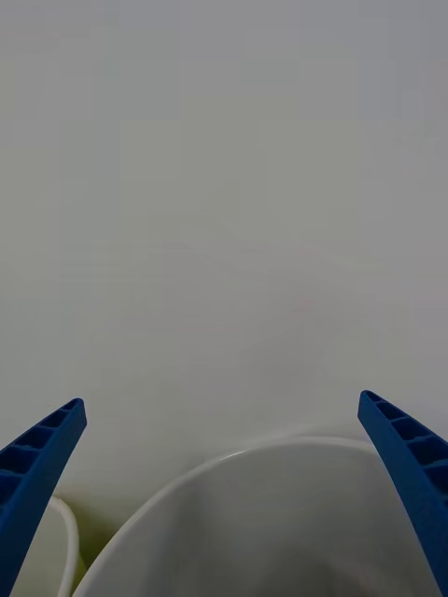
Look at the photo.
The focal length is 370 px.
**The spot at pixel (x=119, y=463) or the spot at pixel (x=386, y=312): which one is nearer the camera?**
the spot at pixel (x=386, y=312)

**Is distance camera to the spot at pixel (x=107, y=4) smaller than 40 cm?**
yes

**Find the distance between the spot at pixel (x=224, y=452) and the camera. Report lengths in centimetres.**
24.8 cm

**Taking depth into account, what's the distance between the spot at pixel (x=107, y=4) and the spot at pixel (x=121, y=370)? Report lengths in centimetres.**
21.9 cm

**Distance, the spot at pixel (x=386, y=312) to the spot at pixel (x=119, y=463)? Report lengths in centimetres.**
20.5 cm

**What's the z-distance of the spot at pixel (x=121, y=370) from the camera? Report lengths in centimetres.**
23.7 cm

